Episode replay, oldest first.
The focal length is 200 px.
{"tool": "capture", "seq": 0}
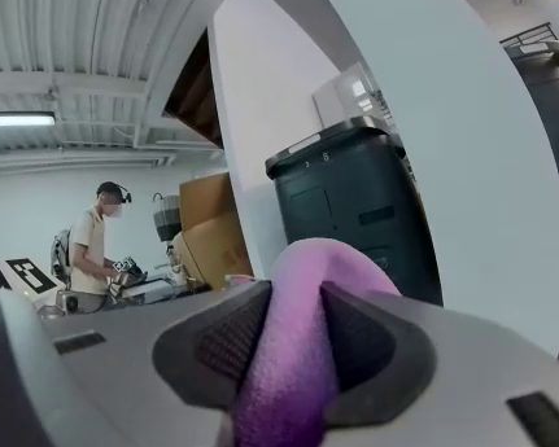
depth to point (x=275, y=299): 0.11 m
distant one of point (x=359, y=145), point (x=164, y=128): Point (x=164, y=128)
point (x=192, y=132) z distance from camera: 2.70 m
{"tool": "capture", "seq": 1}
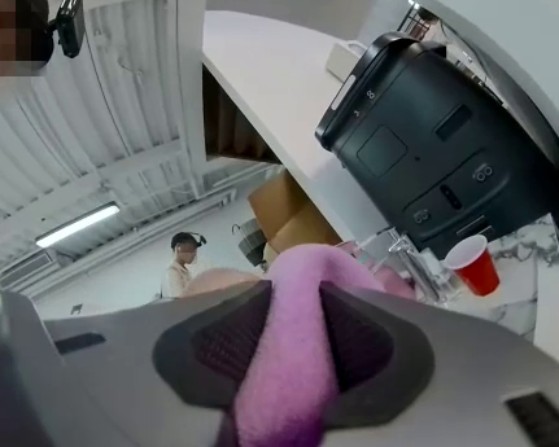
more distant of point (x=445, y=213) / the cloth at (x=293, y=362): Point (x=445, y=213)
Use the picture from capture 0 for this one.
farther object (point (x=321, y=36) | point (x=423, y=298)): Point (x=321, y=36)
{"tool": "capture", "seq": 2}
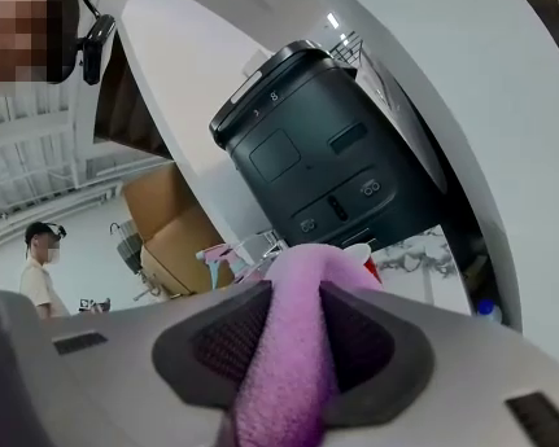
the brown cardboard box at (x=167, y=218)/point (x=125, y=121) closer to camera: The brown cardboard box at (x=167, y=218)
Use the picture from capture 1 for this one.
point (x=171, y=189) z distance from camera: 2.96 m
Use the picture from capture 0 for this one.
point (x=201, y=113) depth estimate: 2.17 m
